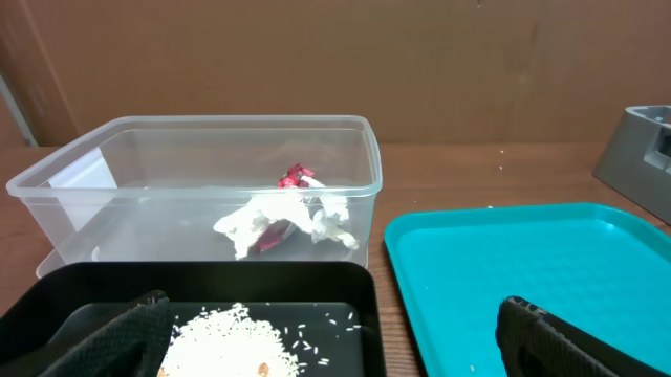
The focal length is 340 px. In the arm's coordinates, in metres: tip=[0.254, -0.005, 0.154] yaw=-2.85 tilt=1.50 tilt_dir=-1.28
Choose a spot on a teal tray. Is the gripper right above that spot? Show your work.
Teal tray: at (577, 257)
Going straight down, the gripper lands: below the image
Error right in the image ≈ 0.256 m
Error up in the image ≈ 0.207 m
Image right, in the arm's axes = (cos(yaw), sin(yaw)) = (cos(-2.85), sin(-2.85)) = (-0.958, -0.287)
Image up, in the arm's axes = (-sin(yaw), cos(yaw)) = (0.287, -0.958)
Move = error right × image right + error up × image up = 0.256 × (-0.958, -0.287) + 0.207 × (0.287, -0.958) = (-0.186, -0.272) m
Target = tip + move = (0.254, -0.005) + (-0.186, -0.272) = (0.068, -0.277) m
Length of the move = √((-0.186)² + (-0.272)²) = 0.330 m
Lined up (within 0.02 m)? 0.330 ≥ 0.02, so no
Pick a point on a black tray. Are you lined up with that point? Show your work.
Black tray: at (289, 291)
Going straight down, the gripper lands: below the image
Error right in the image ≈ -0.038 m
Error up in the image ≈ 0.147 m
Image right, in the arm's axes = (cos(yaw), sin(yaw)) = (cos(-2.85), sin(-2.85)) = (-0.958, -0.287)
Image up, in the arm's axes = (-sin(yaw), cos(yaw)) = (0.287, -0.958)
Move = error right × image right + error up × image up = -0.038 × (-0.958, -0.287) + 0.147 × (0.287, -0.958) = (0.079, -0.130) m
Target = tip + move = (0.254, -0.005) + (0.079, -0.130) = (0.333, -0.135) m
Length of the move = √(0.079² + (-0.130)²) = 0.152 m
Lined up (within 0.02 m)? 0.152 ≥ 0.02, so no
